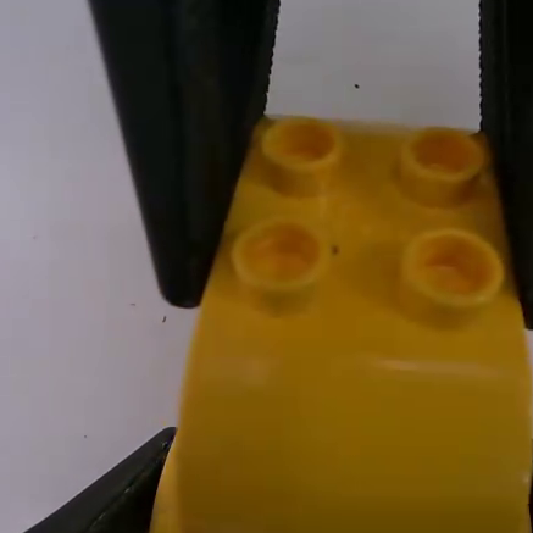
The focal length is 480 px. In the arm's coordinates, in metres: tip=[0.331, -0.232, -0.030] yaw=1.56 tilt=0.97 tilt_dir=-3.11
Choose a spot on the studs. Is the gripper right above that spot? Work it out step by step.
Studs: at (453, 270)
Going straight down, the gripper lands at: (334, 456)
Error right in the image ~ 0.017 m
Error up in the image ~ 0.009 m
Image right, in the arm's axes = (cos(yaw), sin(yaw)) = (cos(1.56), sin(1.56)) = (0.011, 1.000)
Image up, in the arm's axes = (-sin(yaw), cos(yaw)) = (-1.000, 0.011)
Move = error right * image right + error up * image up = 0.017 * (0.011, 1.000) + 0.009 * (-1.000, 0.011) = (-0.009, 0.017) m
Target = tip + move = (0.331, -0.232) + (-0.009, 0.017) = (0.322, -0.215) m
Distance to move = sqrt((-0.009)**2 + 0.017**2) = 0.019 m
Lined up (within 0.02 m)? 0.019 < 0.02, so yes
